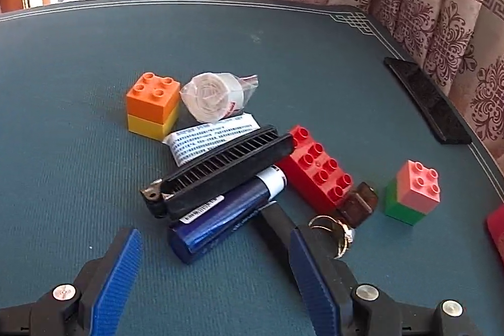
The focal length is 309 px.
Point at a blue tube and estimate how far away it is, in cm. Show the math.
Position in the image: (225, 216)
Edges: (217, 197), (239, 226)
Apparent size = √((239 - 217)² + (226 - 197)²) = 36 px
Real size ≈ 2.3 cm
Depth = focal length × real size / apparent size = 309 × 2.3 / 36 = 19.7 cm
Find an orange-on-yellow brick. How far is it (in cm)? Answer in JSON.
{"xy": [153, 104], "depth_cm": 21.9}
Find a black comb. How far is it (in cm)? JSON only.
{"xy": [217, 175], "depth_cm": 18.1}
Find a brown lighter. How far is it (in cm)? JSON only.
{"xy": [357, 205], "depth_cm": 18.1}
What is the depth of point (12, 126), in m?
0.24
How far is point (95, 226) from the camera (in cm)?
19.1
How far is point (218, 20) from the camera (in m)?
0.40
